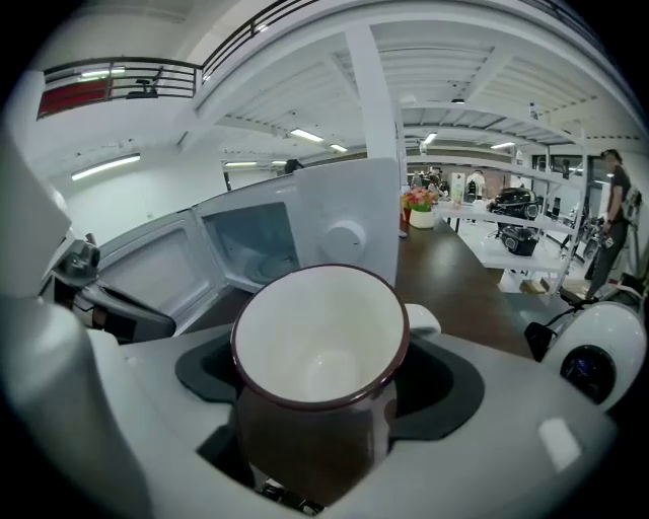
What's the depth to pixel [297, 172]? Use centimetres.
Around 13.6 cm.
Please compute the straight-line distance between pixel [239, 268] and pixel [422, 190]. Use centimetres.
Around 76.1 cm, point to point.
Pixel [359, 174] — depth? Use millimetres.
It's roughly 113 mm from the lens.
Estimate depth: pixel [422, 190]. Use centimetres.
Somewhere near 57.0 cm.
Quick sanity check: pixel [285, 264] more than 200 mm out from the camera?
Yes.
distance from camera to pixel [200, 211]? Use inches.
11.6 in or so.
